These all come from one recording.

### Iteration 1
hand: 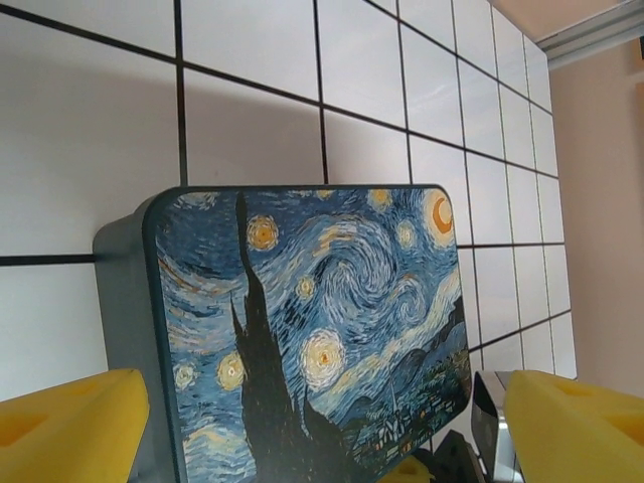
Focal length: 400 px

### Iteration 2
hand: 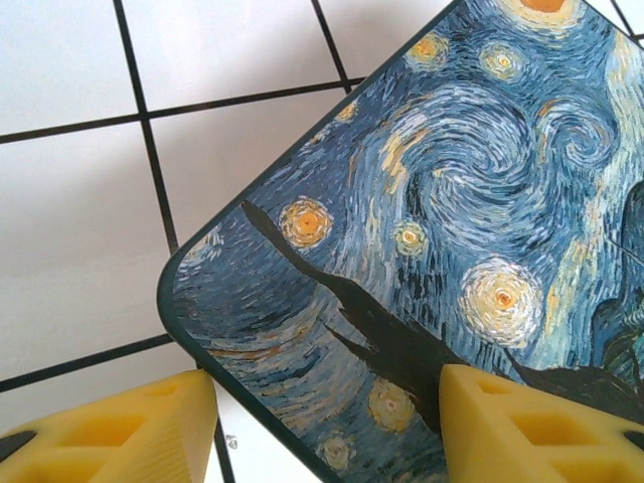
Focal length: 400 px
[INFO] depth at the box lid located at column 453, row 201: 11 cm
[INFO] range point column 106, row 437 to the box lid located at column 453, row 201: 10 cm
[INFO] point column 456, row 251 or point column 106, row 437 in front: Point column 106, row 437
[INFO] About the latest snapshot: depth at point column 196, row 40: 19 cm
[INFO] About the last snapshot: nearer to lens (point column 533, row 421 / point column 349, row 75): Point column 533, row 421
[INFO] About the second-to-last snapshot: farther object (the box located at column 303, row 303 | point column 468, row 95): Point column 468, row 95
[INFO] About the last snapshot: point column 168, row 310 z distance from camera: 9 cm
